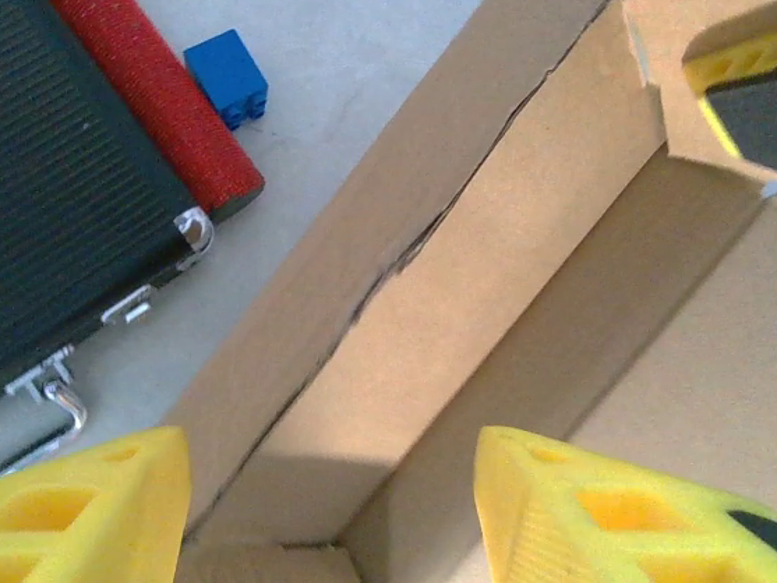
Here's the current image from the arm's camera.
**Suppose a toy car drives from the red cylinder at (130, 53) straight to the photo's left side. Does it have to cross the middle of the photo?
(A) yes
(B) no**
B

**Is a small rightward camera yaw a good way to centre the small blue block at (228, 80)?
(A) yes
(B) no**
B

**Between the small blue block at (228, 80) and the image centre, which has the smaller pixel x-coordinate, the object or the centre?
(A) the object
(B) the centre**
A

**If this photo were placed immediately to the right of another photo, would the red cylinder at (130, 53) be closer to the join than to this photo's outer edge?
(A) no
(B) yes**
B

**Suppose the black case at (4, 165) gets bumped leftward in the photo. Does that move it toward the centre?
(A) no
(B) yes**
A

